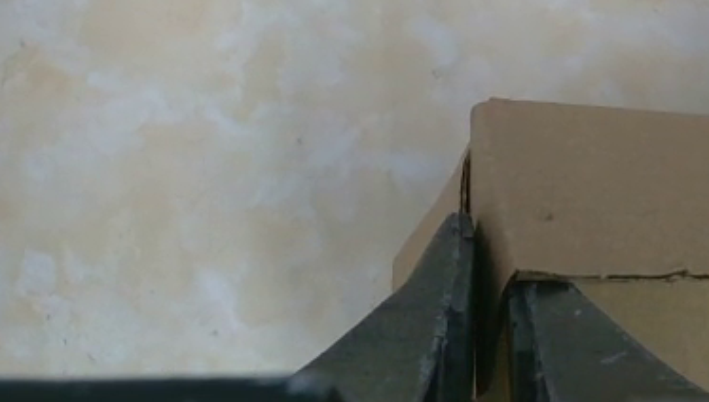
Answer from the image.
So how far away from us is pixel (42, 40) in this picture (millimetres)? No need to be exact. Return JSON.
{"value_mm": 345}
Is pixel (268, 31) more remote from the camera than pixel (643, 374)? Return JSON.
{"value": true}
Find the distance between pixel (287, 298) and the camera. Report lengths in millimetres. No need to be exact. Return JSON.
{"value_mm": 332}
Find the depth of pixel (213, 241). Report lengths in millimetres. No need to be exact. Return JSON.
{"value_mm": 335}
